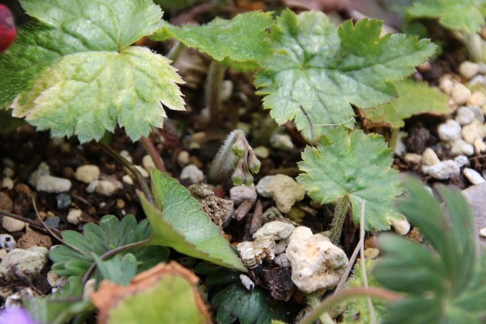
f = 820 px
Question: I'm curious how wide the porous white rock at (314, 260) is. [centimeters] Leave out the unit.
Answer: 1.5

Question: Figure out the length of the green leaf at (333, 69). [centimeters] Leave out the unit.
Answer: 4.7

Question: Does the porous white rock at (314, 260) or the green leaf at (333, 69) sit farther from the camera?
Answer: green leaf

